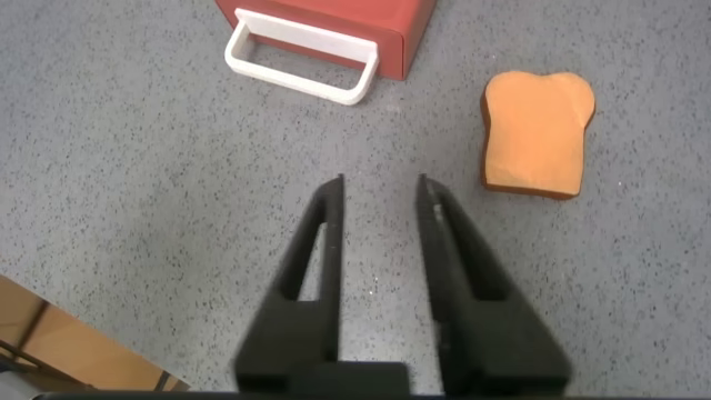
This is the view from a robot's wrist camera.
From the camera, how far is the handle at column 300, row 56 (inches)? 15.5 in.
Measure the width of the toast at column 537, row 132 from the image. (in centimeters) 8.4 cm.
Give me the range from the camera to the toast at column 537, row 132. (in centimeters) 31.9 cm.
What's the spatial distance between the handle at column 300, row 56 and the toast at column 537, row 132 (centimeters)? 25.4 cm.
